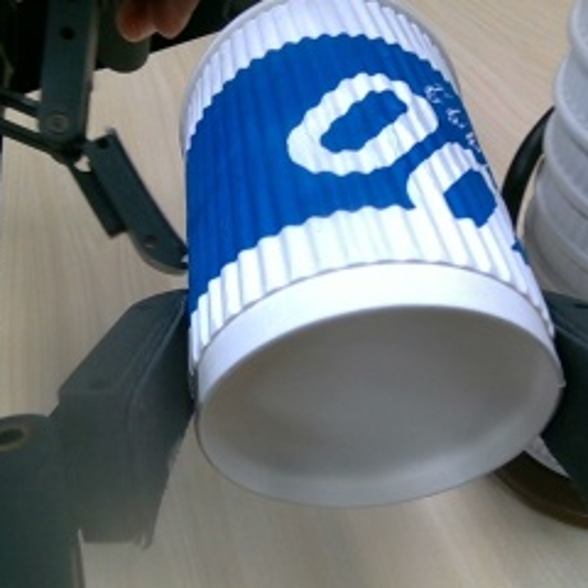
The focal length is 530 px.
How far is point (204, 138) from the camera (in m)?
0.096
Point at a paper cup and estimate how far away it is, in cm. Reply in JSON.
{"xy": [376, 366], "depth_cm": 7.6}
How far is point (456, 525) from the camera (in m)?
0.208
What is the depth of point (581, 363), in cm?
8.0
